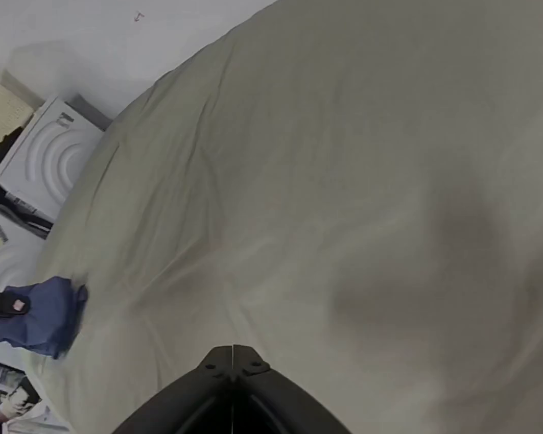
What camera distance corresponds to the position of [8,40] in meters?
0.874

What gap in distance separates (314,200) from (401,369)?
0.147 meters

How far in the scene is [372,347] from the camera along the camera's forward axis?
6.24 inches

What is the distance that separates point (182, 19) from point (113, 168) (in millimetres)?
661

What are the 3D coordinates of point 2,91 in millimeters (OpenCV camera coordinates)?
(-1405, -706, 996)

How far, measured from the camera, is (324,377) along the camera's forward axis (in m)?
0.164

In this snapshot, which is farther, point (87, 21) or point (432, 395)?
point (87, 21)

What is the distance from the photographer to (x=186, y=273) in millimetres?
289

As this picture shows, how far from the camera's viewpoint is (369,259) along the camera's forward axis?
0.190 metres

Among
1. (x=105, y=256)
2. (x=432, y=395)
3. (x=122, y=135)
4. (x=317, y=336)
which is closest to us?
(x=432, y=395)

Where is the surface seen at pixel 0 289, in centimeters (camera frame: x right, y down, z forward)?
(-103.1, 27.6, 75.7)

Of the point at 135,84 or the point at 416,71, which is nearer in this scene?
the point at 416,71

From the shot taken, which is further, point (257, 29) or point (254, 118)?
point (257, 29)

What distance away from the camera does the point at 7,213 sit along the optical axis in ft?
2.814

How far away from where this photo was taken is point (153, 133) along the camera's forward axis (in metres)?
0.621

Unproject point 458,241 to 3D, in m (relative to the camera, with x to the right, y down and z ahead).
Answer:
(0.118, 0.014, 0.160)

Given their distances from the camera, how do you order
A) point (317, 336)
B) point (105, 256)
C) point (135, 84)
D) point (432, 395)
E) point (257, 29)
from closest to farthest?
point (432, 395)
point (317, 336)
point (105, 256)
point (257, 29)
point (135, 84)

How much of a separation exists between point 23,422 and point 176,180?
1.168 m

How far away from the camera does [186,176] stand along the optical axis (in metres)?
0.399

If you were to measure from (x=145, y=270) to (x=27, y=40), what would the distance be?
4.948ft

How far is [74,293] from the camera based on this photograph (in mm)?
441

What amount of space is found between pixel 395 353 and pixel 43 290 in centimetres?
56.3

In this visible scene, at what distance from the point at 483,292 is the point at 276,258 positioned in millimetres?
155
